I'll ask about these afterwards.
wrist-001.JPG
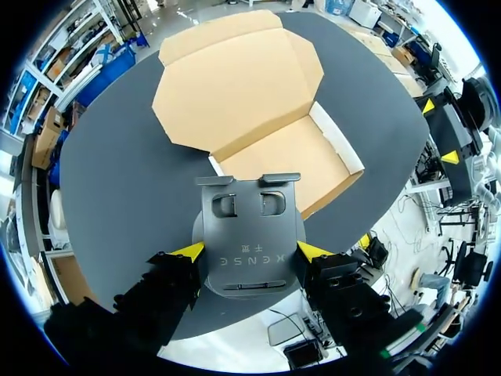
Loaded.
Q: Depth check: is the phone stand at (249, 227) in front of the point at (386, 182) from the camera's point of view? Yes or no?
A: yes
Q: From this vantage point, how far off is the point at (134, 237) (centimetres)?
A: approx. 23.6 cm
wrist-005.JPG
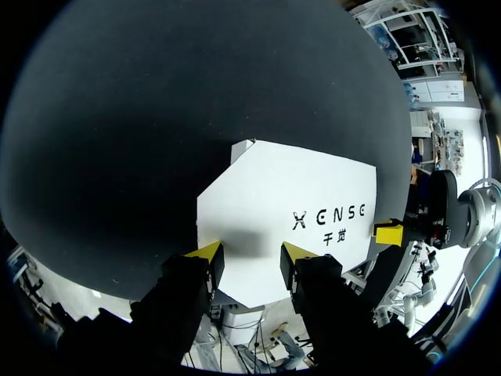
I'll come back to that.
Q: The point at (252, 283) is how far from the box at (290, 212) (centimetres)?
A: approx. 7.4 cm
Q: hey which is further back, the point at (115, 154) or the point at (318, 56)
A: the point at (318, 56)
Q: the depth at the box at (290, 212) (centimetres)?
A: approx. 13.8 cm
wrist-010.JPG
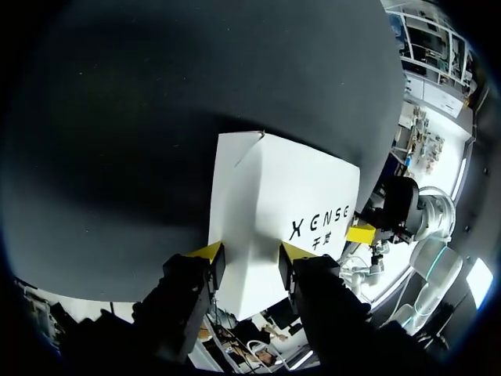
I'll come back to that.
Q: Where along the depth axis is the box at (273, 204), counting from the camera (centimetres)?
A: approx. 9.6 cm
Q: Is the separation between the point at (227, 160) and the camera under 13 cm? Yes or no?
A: yes
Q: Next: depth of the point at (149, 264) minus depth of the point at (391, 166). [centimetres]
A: approx. -281.0 cm
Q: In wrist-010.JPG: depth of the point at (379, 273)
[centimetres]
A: approx. 88.9 cm
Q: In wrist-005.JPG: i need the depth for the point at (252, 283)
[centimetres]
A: approx. 13.3 cm
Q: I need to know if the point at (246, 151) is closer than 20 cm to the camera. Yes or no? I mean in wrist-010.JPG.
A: yes
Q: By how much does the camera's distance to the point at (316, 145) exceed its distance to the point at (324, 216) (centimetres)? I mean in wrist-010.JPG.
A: approx. 3.2 cm
